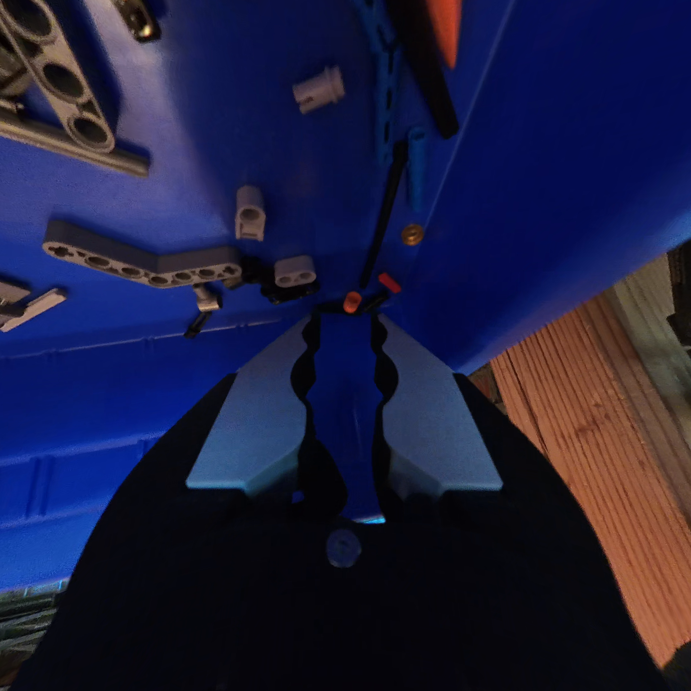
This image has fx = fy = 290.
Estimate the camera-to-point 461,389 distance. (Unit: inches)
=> 3.4
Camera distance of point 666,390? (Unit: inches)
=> 9.8
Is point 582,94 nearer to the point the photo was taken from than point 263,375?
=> Yep.
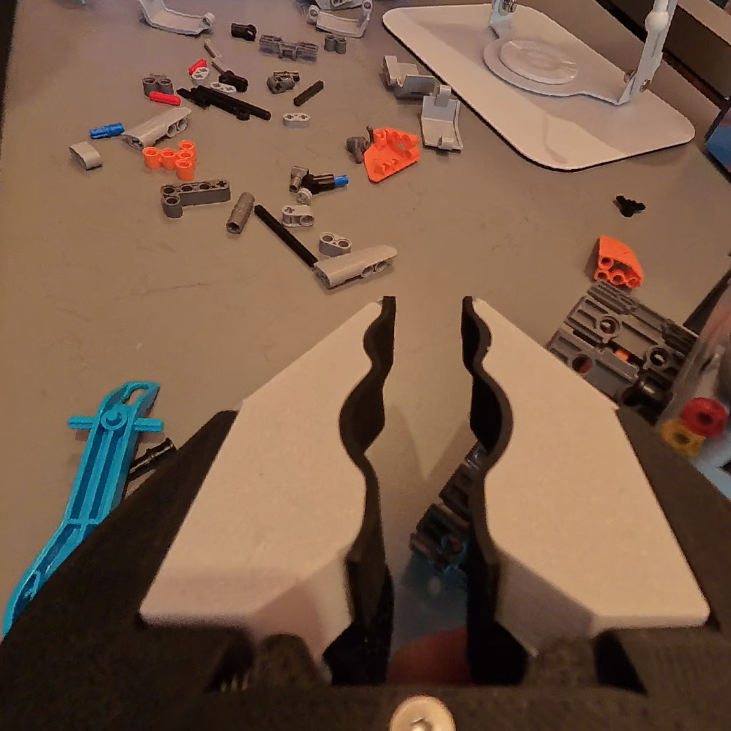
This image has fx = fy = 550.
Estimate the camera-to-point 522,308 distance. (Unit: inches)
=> 10.1
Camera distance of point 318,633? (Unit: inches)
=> 2.8
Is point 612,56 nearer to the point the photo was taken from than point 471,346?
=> Nope.
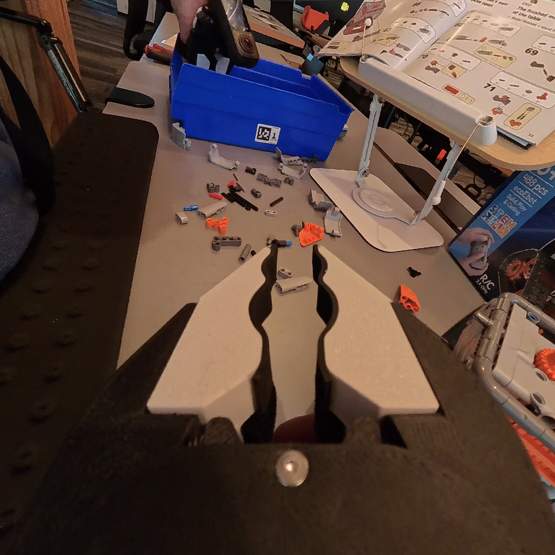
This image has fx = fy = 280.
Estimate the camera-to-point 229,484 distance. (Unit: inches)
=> 1.9
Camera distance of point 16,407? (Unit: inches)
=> 6.2
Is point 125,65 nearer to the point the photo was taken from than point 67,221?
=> Nope.
